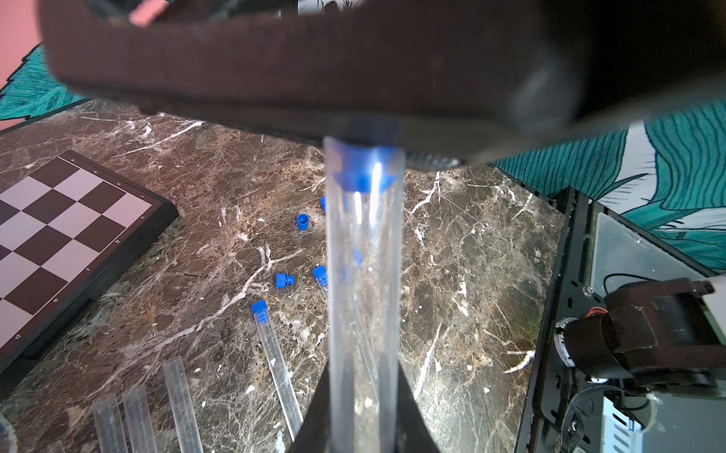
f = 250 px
Order the capped tube @ (275,353) and pixel (557,277) by distance to the camera: which is closest? capped tube @ (275,353)
Range to pixel (256,422)? Report lengths in millimetres. 241
Pixel (537,179) is how far from the capped tube @ (275,353)? Report lengths in millimetres. 571
If you measured from the camera, would pixel (201,172) or pixel (537,179) be closer? pixel (201,172)
Work out how far pixel (412,317) is from the camera's viewpoint. Report lengths in millimetres. 320
Give me the range from the camera to pixel (171,245). Report lengths in millimetres. 305
